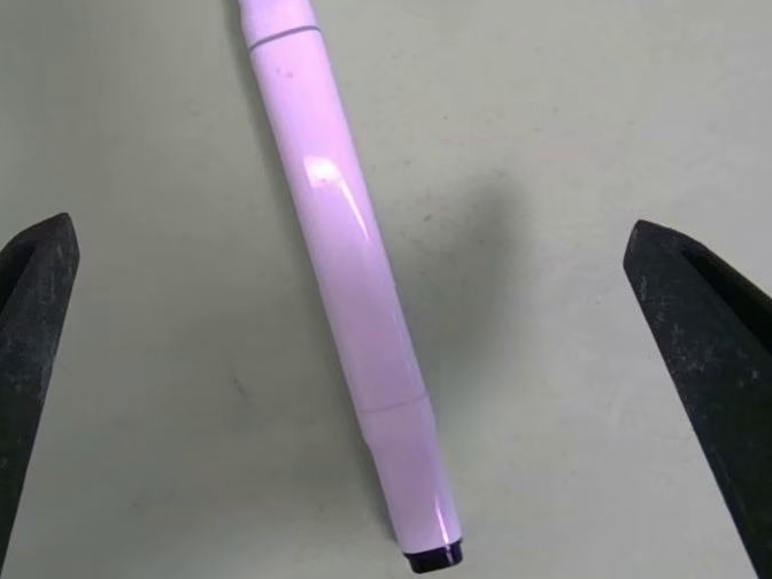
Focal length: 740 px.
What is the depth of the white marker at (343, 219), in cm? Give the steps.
Actual size: about 1.6 cm
Edges: (302, 232), (374, 211)
Size in the image = sqrt((374 - 302)^2 + (232 - 211)^2) = 75 px
Distance = focal length * actual size / size in the image = 740 * 1.6 / 75 = 15.8 cm
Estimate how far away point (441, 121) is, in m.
0.167
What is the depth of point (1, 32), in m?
0.175
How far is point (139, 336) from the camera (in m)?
0.172
